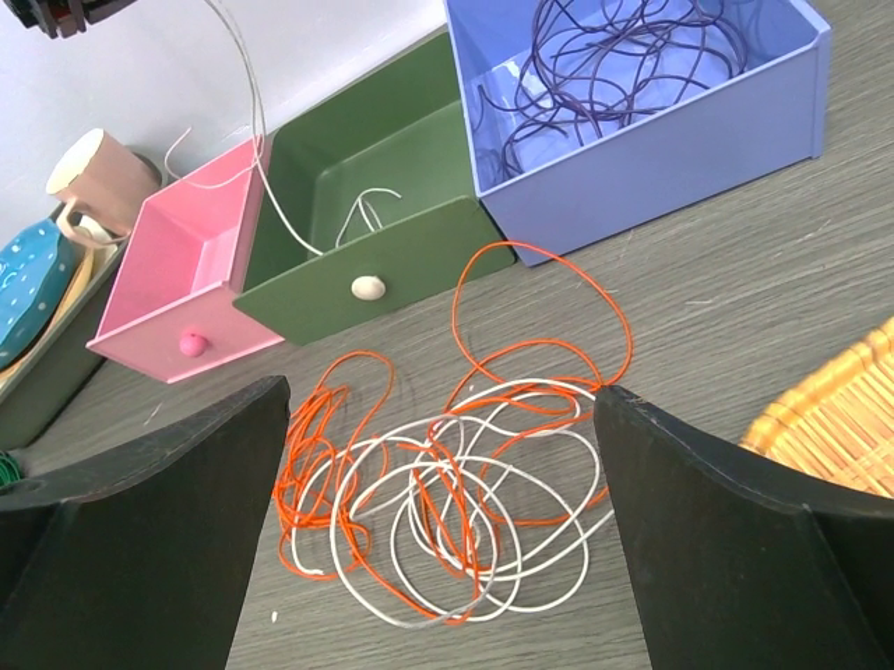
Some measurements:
Quick sanity check: is the green box at (393,131) closer than 0.8 meters to the end effector tips? Answer yes or no.
=> yes
The blue box at (756,124), left or right of the fingertips, and how much?
=> 0.150 meters to the right
State the distance between the gripper fingertips and the square pink plastic bin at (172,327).
=> 0.328 meters
